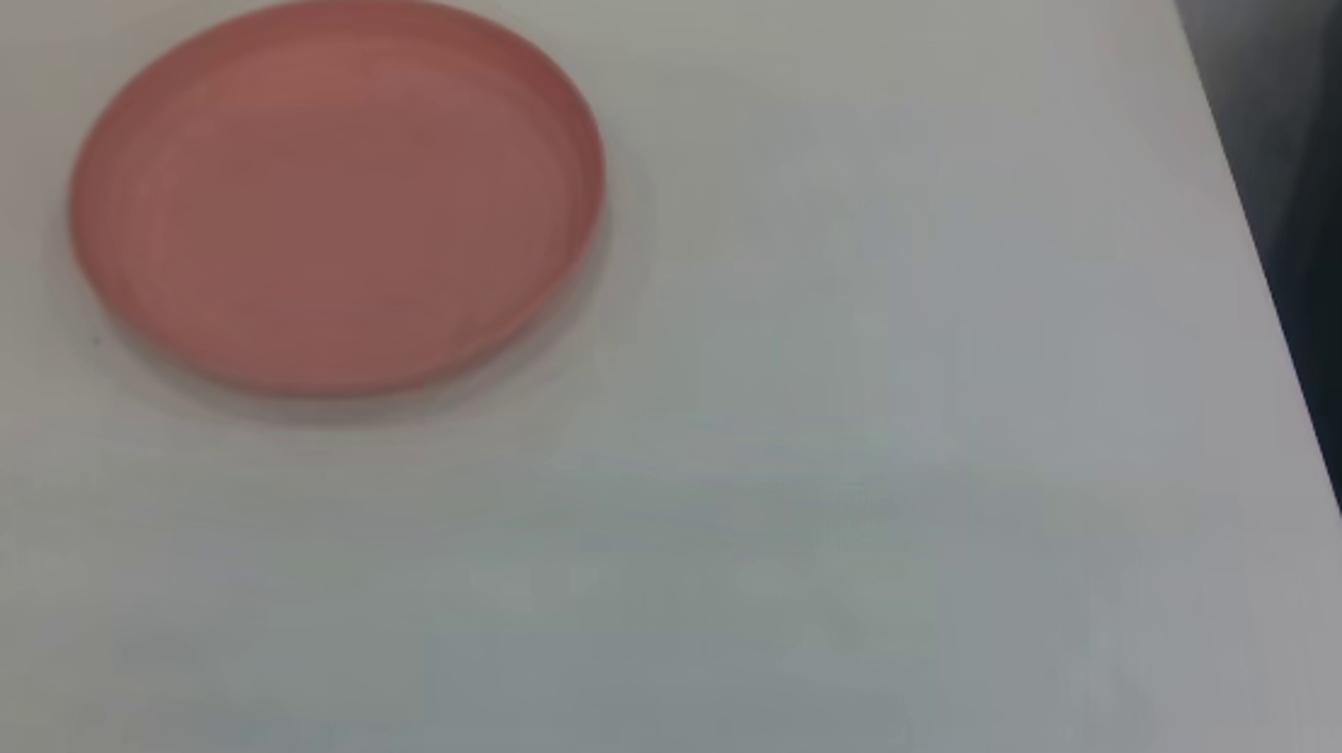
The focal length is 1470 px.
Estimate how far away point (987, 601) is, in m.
0.48
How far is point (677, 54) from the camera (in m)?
0.63
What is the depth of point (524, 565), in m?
0.50
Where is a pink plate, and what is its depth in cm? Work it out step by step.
Location: (340, 194)
Opposite edges: (71, 196), (604, 196)
Span in the image = 604 - 71 = 533 px
Actual span ≈ 20.7 cm
Depth = focal length · actual span / span in the image = 1470 · 20.7 / 533 = 57.1 cm
